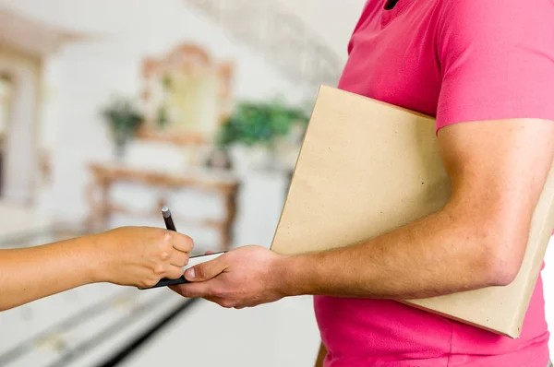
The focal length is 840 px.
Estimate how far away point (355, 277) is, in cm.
84.0
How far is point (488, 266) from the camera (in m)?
0.777
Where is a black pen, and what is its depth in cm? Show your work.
Location: (191, 259)
Opposite edges: (166, 207), (184, 282)
Span in the image = sqrt((184 - 166)^2 + (282 - 207)^2) = 77 px
Real span ≈ 9.0 cm
Distance from the camera = focal length * real span / span in the image = 840 * 9.0 / 77 = 98.2 cm
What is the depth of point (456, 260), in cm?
78.6
